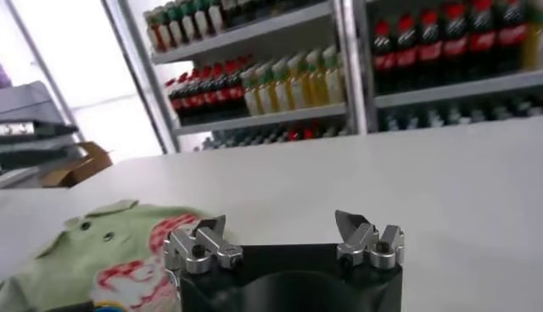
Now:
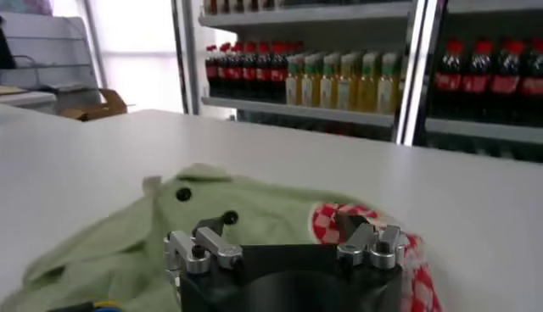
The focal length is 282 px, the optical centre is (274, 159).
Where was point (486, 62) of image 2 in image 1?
[411, 36]
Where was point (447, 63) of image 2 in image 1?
[379, 44]
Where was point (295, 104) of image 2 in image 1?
[259, 114]
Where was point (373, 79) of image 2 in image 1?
[320, 74]
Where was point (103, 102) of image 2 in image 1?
[85, 154]
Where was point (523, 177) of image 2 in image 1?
[430, 141]
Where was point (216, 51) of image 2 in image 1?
[175, 84]
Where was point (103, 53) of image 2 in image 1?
[73, 109]
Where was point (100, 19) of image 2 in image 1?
[60, 78]
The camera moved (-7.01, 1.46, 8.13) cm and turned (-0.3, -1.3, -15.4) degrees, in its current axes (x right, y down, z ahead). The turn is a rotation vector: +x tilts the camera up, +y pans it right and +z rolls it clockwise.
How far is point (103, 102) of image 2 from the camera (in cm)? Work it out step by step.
In image 1: (85, 154)
Lens distortion: small
With the camera's turn undone = (85, 154) rotated by (0.3, 1.3, 15.4) degrees = (102, 104)
Parallax in y = 104 - 102 = 2 px, too small to triangulate
Depth by eye ≈ 280.5 cm
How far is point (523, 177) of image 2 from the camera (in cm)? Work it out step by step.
In image 1: (430, 141)
Lens distortion: small
With the camera's turn undone = (430, 141) rotated by (0.3, 1.3, 15.4) degrees = (438, 183)
Parallax in x = 438 - 523 = -85 px
Pixels from centre = 438 - 274 = 164 px
Depth = (focal length × move right - pixels from centre × move ahead) / parallax = (282 × (-7.01) - 164 × 8.13) / (-85) = (-1976.82 - 1333.32) / (-85) = -3310.14 / (-85) = 38.9 cm
